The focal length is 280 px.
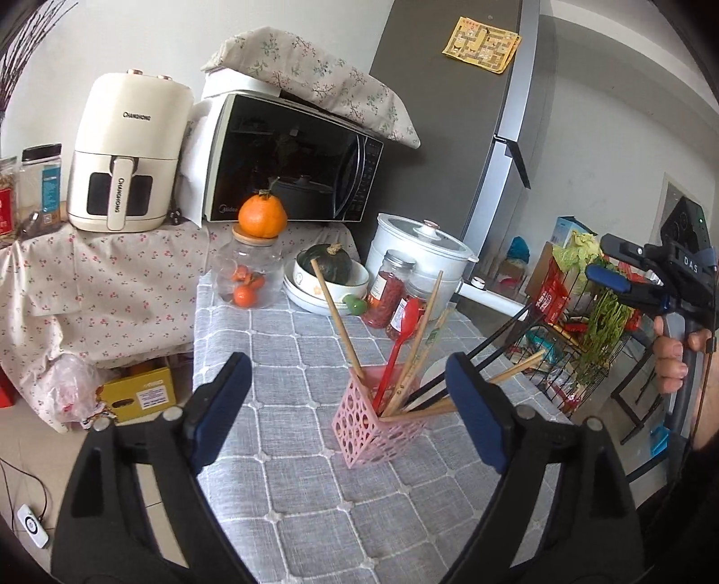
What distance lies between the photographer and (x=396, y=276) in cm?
48.7

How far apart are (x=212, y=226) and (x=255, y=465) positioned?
1.486 feet

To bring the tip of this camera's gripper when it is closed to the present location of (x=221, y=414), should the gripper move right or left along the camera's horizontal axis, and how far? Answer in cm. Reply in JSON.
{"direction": "left", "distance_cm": 4.0}

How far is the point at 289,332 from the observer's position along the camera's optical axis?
43.8cm

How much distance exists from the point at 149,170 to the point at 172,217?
0.13 metres

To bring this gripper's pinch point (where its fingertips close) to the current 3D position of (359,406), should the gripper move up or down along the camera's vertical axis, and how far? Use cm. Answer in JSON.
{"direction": "down", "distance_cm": 8.4}

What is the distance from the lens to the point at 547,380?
0.54m

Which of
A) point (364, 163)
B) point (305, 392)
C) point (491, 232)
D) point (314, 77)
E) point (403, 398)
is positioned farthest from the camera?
point (491, 232)

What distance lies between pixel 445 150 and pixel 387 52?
498mm

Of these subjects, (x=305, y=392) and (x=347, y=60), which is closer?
(x=305, y=392)

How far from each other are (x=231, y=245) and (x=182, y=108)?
0.949 feet

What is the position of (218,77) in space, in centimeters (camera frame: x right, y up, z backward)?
(-27.9, 44.3, -42.6)

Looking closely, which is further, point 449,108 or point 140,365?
point 449,108

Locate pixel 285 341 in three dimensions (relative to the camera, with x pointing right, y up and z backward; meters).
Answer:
(-0.096, -0.091, -0.415)

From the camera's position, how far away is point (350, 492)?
223mm

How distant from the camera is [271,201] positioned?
1.340ft

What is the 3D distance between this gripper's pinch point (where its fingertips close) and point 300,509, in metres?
0.19

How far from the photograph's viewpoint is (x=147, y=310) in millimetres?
447

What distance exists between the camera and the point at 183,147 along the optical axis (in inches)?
17.87

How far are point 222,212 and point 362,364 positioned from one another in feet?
1.20

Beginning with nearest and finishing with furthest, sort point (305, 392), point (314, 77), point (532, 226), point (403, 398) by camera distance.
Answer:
point (403, 398) → point (305, 392) → point (314, 77) → point (532, 226)

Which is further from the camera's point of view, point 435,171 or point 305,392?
point 435,171

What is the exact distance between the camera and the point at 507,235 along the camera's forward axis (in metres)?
1.10

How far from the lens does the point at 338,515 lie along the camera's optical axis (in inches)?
7.63

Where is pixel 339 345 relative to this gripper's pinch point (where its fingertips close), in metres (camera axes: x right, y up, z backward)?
(-0.013, -0.069, -0.317)

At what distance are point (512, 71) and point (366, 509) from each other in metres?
1.04

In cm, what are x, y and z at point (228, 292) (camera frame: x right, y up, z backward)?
(-20.6, -1.7, -44.9)
